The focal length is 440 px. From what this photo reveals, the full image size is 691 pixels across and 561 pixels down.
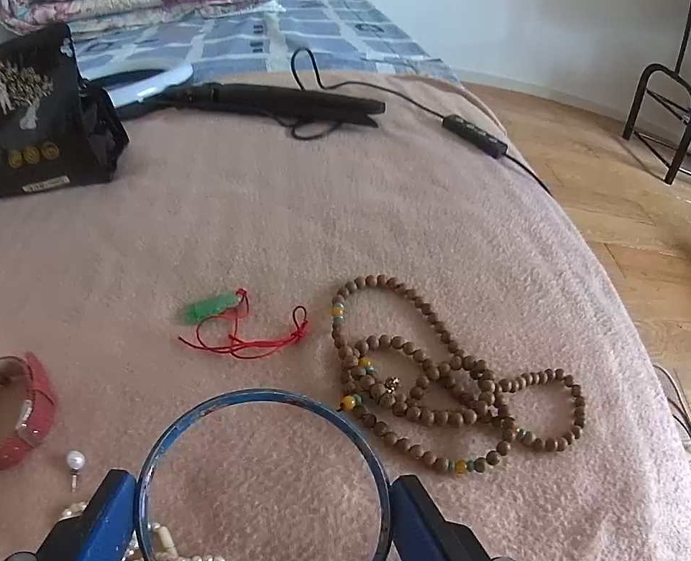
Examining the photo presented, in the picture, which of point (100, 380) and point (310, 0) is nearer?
point (100, 380)

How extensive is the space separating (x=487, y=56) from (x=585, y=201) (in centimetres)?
82.1

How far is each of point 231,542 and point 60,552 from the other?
3.92 inches

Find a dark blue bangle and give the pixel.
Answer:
[183,429]

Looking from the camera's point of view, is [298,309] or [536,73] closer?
[298,309]

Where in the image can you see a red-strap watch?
(3, 411)

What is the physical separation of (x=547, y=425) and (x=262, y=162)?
0.280 meters

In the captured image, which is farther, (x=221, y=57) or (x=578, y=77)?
(x=578, y=77)

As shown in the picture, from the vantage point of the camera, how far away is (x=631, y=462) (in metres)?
0.188

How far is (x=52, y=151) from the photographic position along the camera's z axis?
0.294 meters

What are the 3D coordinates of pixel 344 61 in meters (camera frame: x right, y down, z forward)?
(0.013, -0.334, 0.617)

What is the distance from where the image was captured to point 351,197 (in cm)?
31.8

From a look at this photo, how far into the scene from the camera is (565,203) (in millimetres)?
1018

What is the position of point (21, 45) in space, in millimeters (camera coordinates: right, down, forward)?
(-229, -199, 239)

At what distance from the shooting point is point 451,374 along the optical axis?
212 mm

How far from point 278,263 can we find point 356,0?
1269 millimetres

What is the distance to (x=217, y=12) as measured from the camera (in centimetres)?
93.1

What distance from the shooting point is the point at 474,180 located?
35.8cm

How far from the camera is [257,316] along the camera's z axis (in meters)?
0.230
